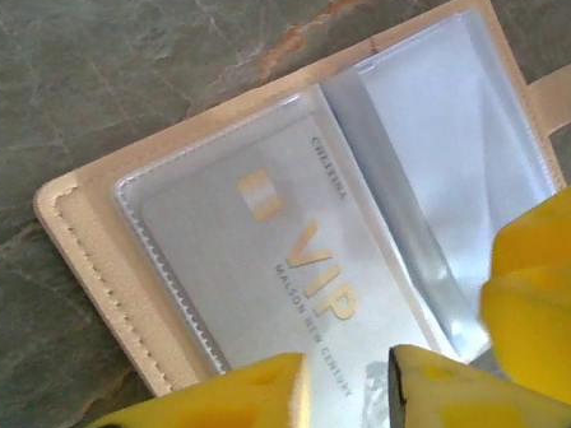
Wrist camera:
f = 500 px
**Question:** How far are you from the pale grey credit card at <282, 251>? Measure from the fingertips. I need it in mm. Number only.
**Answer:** 39

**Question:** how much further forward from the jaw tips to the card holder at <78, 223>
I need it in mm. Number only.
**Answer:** 19

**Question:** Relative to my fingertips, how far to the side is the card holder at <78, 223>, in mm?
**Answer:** left: 56

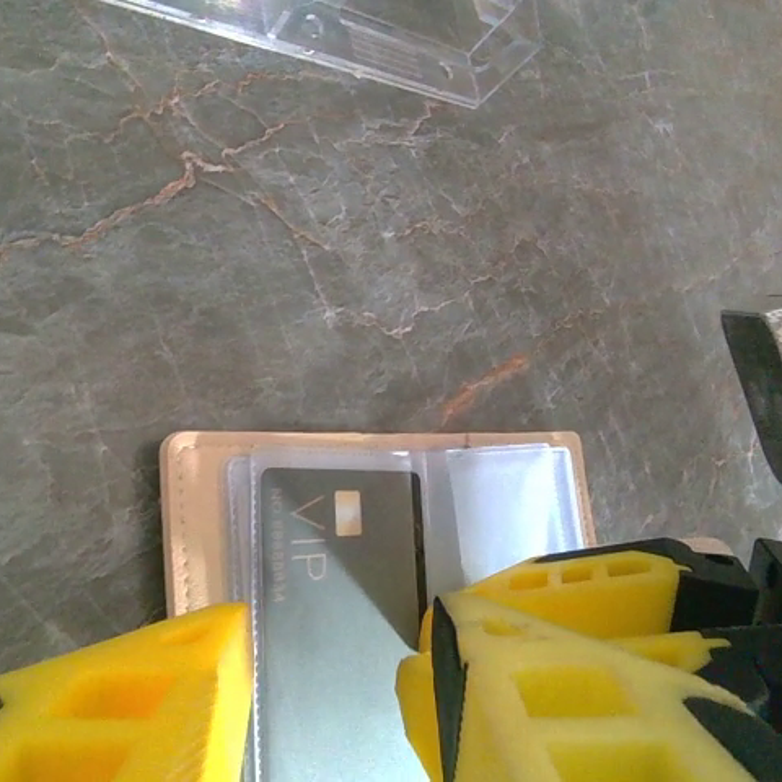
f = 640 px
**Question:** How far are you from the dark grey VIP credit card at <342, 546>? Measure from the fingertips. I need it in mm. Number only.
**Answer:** 62

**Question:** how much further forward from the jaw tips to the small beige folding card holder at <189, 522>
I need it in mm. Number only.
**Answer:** 43

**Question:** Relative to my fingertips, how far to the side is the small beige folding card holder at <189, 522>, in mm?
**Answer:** left: 33

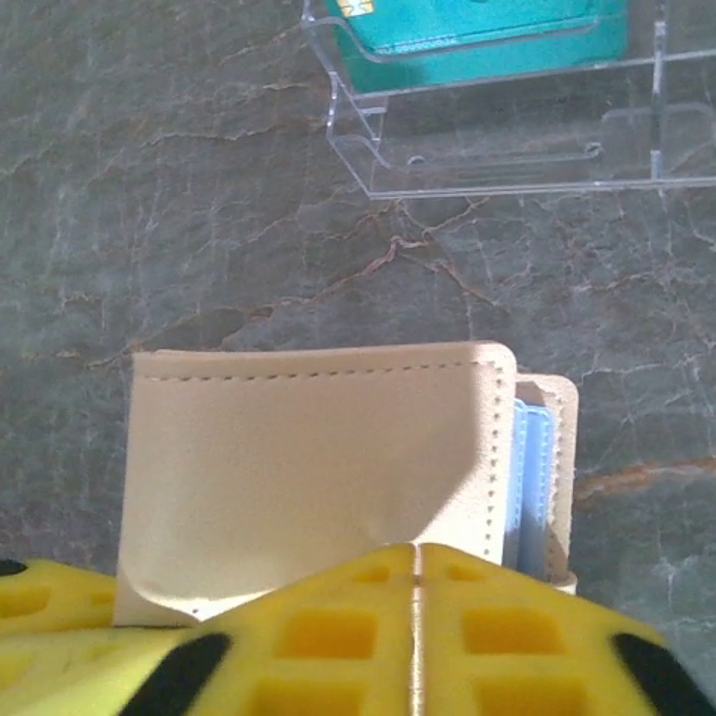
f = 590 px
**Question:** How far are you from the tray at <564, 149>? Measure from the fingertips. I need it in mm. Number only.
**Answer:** 145

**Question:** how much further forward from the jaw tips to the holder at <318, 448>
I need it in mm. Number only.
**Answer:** 6

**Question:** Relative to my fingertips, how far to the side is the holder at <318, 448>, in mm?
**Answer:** left: 16

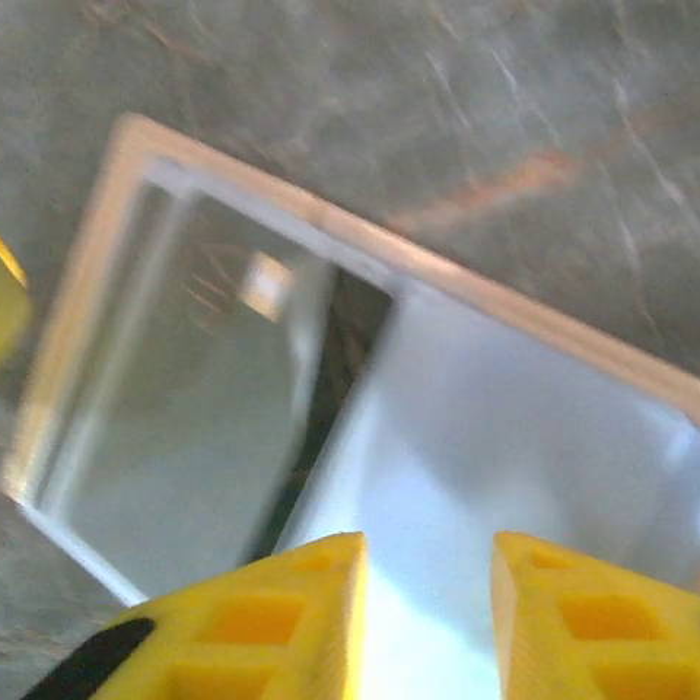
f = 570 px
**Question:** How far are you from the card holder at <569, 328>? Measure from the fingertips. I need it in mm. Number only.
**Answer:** 45

